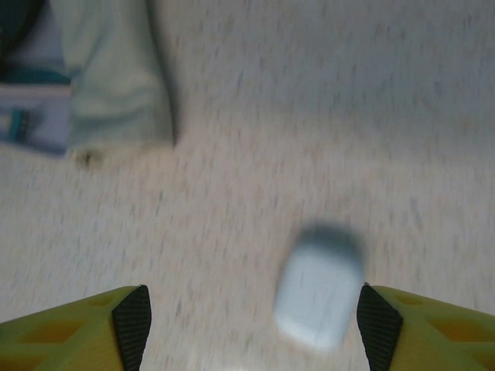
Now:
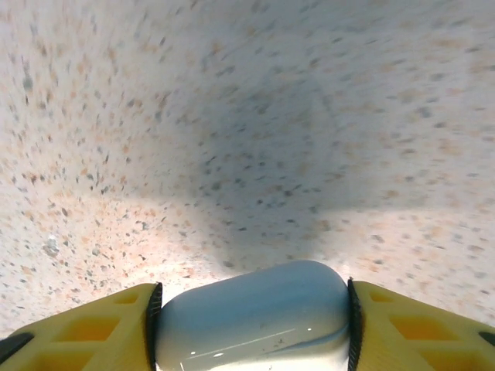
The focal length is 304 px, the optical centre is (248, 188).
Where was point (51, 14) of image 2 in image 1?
[200, 279]
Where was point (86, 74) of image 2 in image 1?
[210, 313]
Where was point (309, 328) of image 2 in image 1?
out of view
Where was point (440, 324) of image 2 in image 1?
on the gripper
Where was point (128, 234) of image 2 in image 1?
out of view
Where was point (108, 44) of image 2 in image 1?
[226, 301]
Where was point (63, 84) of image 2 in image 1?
[197, 315]
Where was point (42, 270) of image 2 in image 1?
out of view
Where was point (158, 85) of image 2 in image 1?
[249, 330]
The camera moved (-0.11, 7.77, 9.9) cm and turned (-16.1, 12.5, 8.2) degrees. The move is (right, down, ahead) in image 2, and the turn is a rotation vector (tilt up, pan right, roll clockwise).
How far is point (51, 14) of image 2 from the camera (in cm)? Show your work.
Same point in image 1: (200, 279)
Lens distortion: small
Without the rotation = (200, 279) rotated by (16.1, -12.5, -8.2) degrees = (140, 204)
Shift in y = 204 - 14 = 190 px
Pixels from centre = 204 - 188 = 16 px
Depth = (focal length * move down - pixels from centre * move ahead) / shift = (304 * 7.77 - 16 * 9.9) / 190 = (2362.08 - 158.4) / 190 = 2203.68 / 190 = 11.6 cm
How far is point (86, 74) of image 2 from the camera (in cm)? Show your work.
Same point in image 1: (210, 313)
Lens distortion: small
Without the rotation = (210, 313) rotated by (16.1, -12.5, -8.2) degrees = (157, 233)
Shift in y = 233 - 74 = 159 px
Pixels from centre = 233 - 188 = 45 px
Depth = (focal length * move down - pixels from centre * move ahead) / shift = (304 * 7.77 - 45 * 9.9) / 159 = (2362.08 - 445.5) / 159 = 1916.58 / 159 = 12.1 cm
